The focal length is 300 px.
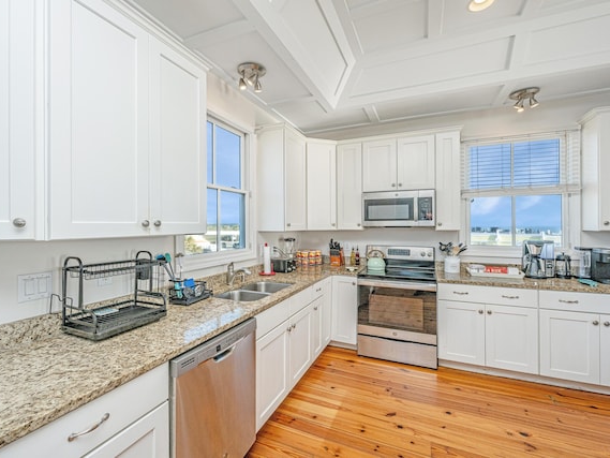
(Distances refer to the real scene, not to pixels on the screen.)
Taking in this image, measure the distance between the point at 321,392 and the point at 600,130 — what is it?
3.33 m

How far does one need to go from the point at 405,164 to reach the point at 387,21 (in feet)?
4.84

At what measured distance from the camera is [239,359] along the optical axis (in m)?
1.57

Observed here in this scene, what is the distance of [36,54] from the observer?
1034 millimetres

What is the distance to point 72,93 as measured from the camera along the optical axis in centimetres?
114

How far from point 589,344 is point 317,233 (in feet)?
9.05

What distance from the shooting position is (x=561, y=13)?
2.17 meters

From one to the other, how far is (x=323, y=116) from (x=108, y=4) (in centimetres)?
233

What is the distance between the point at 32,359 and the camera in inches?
41.9

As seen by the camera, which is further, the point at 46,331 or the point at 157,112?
the point at 157,112

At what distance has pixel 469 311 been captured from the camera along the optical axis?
2807mm

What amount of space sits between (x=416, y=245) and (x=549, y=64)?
197 centimetres

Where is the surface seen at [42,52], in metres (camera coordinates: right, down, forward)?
(-0.96, -0.65, 1.05)

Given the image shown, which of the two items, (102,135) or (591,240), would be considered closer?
(102,135)

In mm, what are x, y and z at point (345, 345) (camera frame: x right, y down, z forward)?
(445, 1284, 3292)

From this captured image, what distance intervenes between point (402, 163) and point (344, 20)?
5.32 ft

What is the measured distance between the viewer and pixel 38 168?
1041 mm

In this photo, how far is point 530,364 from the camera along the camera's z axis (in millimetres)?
2639

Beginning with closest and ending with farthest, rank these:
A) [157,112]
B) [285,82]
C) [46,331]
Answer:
[46,331], [157,112], [285,82]

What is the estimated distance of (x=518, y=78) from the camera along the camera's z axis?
2.52 m

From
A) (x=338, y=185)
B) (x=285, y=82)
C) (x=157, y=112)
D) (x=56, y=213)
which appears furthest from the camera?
(x=338, y=185)

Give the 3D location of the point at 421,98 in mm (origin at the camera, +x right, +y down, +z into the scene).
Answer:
(1122, -1261, 2913)

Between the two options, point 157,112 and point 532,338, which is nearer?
point 157,112
